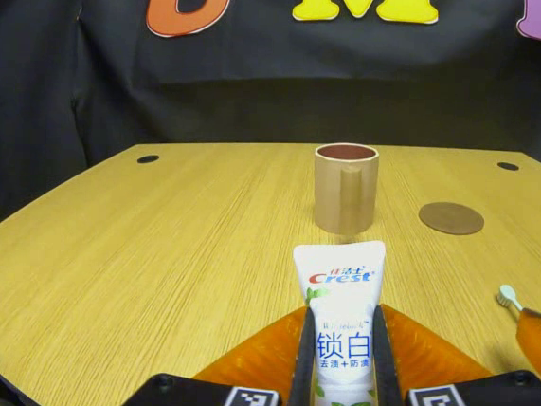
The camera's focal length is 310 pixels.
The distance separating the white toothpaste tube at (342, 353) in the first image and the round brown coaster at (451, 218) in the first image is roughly 30 cm.
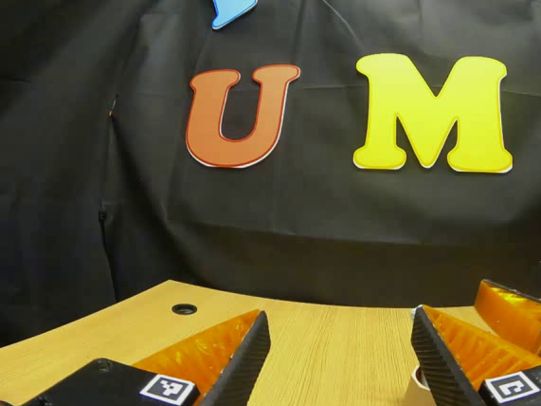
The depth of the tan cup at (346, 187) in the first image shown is 28 cm.
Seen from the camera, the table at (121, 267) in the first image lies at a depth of 30 cm.
